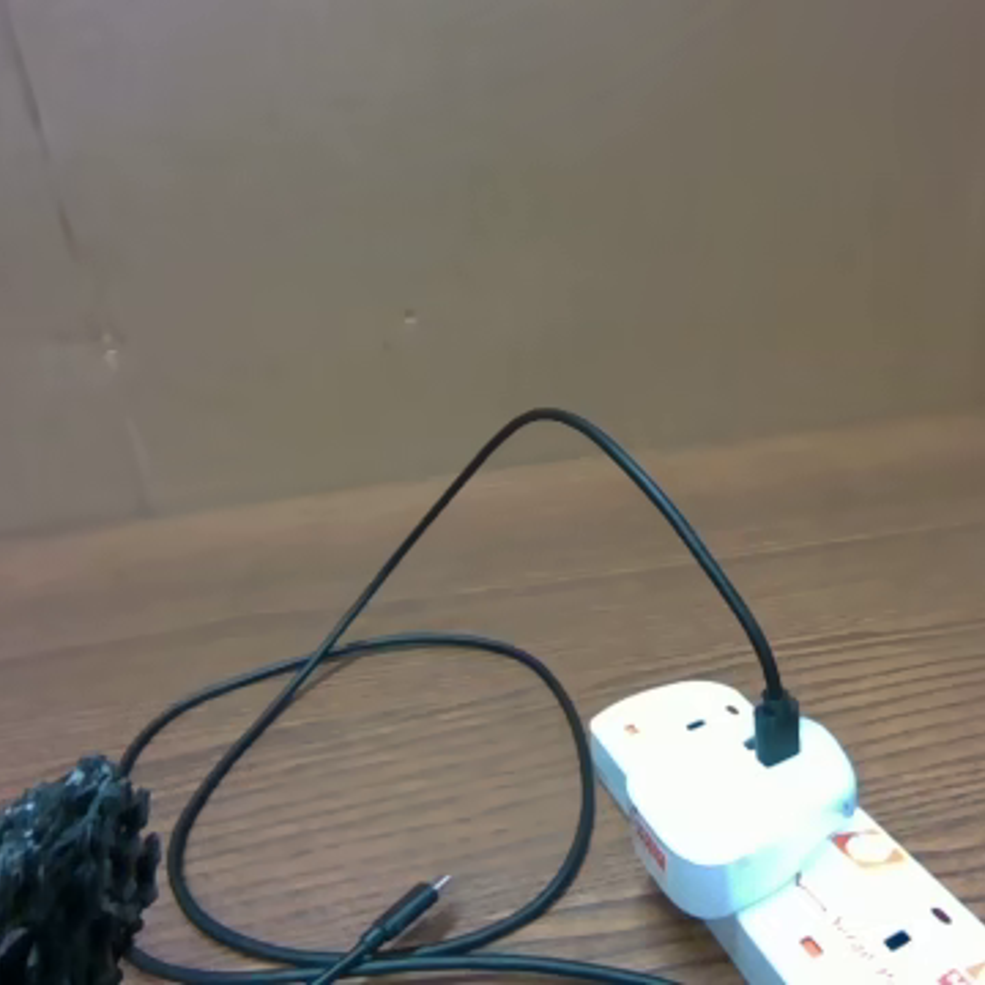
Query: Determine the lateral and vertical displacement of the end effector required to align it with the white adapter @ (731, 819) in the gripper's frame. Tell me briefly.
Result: It's 40 mm right and 129 mm down.
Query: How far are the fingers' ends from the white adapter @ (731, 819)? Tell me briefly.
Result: 186 mm away.
